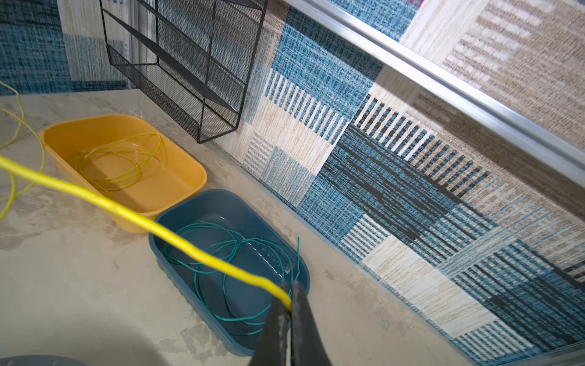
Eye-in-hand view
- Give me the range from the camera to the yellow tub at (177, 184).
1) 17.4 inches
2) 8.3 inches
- 1
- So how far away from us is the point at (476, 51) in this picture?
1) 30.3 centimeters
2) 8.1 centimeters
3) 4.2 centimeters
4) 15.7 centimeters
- 1
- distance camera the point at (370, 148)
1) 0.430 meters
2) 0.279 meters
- 1
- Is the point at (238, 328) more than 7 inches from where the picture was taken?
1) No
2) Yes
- 2
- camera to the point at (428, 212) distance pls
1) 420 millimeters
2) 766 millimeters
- 1
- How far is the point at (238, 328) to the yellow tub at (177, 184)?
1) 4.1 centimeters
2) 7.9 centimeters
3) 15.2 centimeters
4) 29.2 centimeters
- 4
